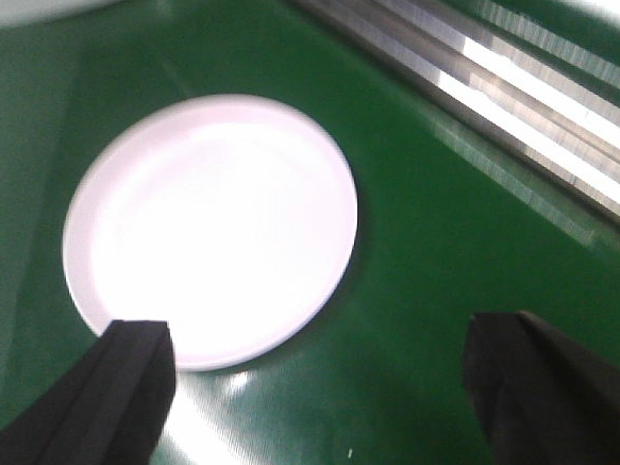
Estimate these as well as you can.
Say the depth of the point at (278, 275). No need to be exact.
33 cm

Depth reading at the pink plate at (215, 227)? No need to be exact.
35 cm

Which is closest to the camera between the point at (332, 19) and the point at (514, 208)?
the point at (514, 208)

